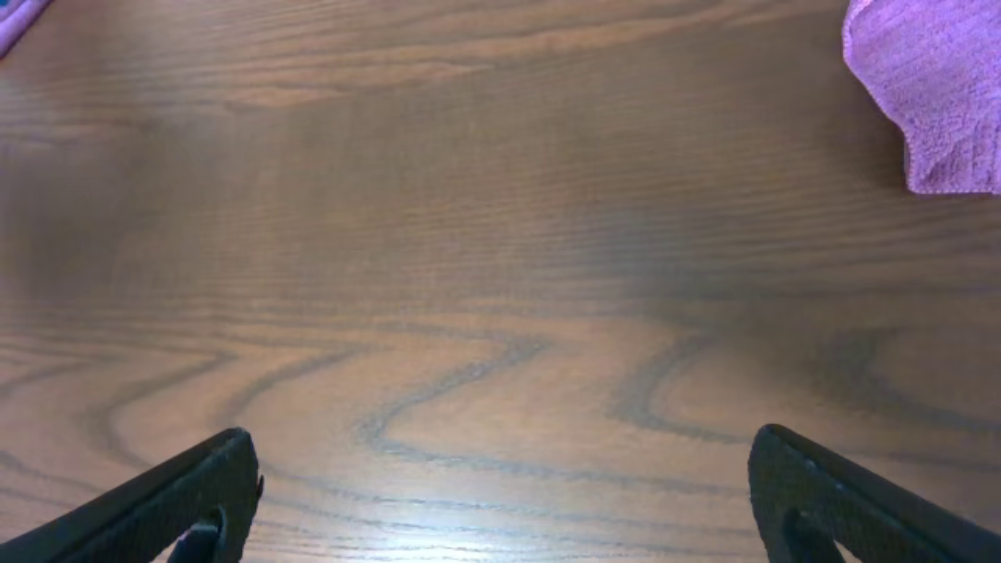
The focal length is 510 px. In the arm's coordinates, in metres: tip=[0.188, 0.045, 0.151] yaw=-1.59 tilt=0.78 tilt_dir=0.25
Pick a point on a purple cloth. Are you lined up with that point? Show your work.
Purple cloth: pixel (923, 44)
Where the gripper would land if lowered straight down: (583, 454)
Error right in the picture ≈ 0.174 m
Error up in the picture ≈ 0.190 m
Picture right, in the arm's axes = (cos(yaw), sin(yaw)) = (cos(-1.59), sin(-1.59)) = (-0.019, -1.000)
Picture up, in the arm's axes = (-sin(yaw), cos(yaw)) = (1.000, -0.019)
Move = error right · picture right + error up · picture up = 0.174 · (-0.019, -1.000) + 0.190 · (1.000, -0.019) = (0.187, -0.178) m
Goal = tip + move = (0.188, 0.045) + (0.187, -0.178) = (0.375, -0.133) m
Distance to move = √(0.187² + (-0.178)²) = 0.258 m
Lined up (within 0.02 m)? 0.258 ≥ 0.02, so no
